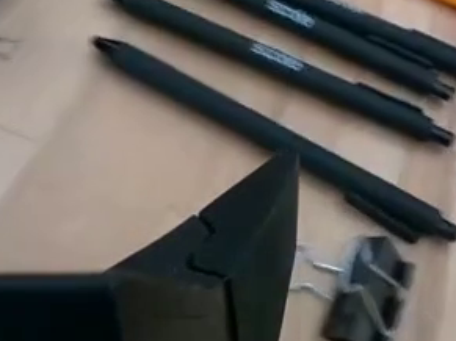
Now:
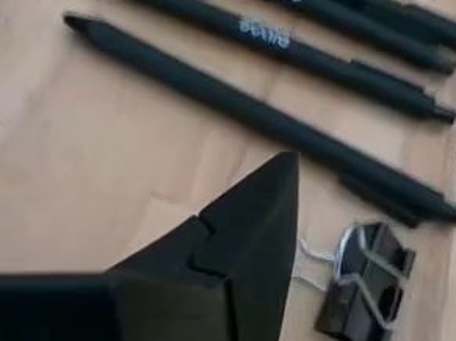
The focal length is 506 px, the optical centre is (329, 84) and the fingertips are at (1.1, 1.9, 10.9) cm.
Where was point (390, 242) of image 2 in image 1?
[391, 255]
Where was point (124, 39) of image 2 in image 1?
[146, 61]
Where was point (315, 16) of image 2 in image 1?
[324, 42]
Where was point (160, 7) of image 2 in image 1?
[180, 31]
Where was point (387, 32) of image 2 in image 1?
[391, 57]
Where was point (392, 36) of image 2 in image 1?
[395, 62]
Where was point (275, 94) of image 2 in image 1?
[284, 115]
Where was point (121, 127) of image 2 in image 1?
[144, 144]
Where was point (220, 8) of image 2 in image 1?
[235, 32]
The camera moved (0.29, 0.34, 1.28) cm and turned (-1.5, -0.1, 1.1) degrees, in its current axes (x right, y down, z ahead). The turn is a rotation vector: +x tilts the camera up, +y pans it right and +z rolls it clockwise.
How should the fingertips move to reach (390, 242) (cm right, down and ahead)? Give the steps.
Same point in image 1: (391, 255)
Lens distortion: small
With the camera's turn undone = (391, 255) rotated by (1.5, 0.1, -1.1) degrees = (394, 239)
Parallax in x = 394 - 390 = 4 px, too small to triangulate
Depth by eye ≈ 15.3 cm
Right of the camera = (x - centre x) × depth / focal length = (390 - 329) × 15.3 / 506 = 1.8 cm
Down from the camera = (y - centre y) × depth / focal length = (242 - 84) × 15.3 / 506 = 4.8 cm
From the fingertips = (right, down, depth) - fingertips = (1.8, 4.8, 15.3) - (1.1, 1.9, 10.9) = (0.7, 2.9, 4.4) cm
Between the fingers? no
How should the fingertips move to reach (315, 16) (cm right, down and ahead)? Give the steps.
Same point in image 1: (324, 42)
Lens distortion: small
With the camera's turn undone = (324, 42) rotated by (1.5, 0.1, -1.1) degrees = (324, 29)
Parallax in y = 29 - 16 = 13 px
Pixels from centre = 29 - 84 = -55 px
Depth = (focal length × move down - pixels from centre × move ahead) / parallax = (506 × 0.34 - (-55) × 1.28) / 13 = (172.04 - (-70.4)) / 13 = 242.44 / 13 = 18.6 cm
Right of the camera = (x - centre x) × depth / focal length = (315 - 329) × 18.6 / 506 = -0.5 cm
Down from the camera = (y - centre y) × depth / focal length = (16 - 84) × 18.6 / 506 = -2.5 cm
From the fingertips = (right, down, depth) - fingertips = (-0.5, -2.5, 18.6) - (1.1, 1.9, 10.9) = (-1.6, -4.4, 7.7) cm
Between the fingers? no
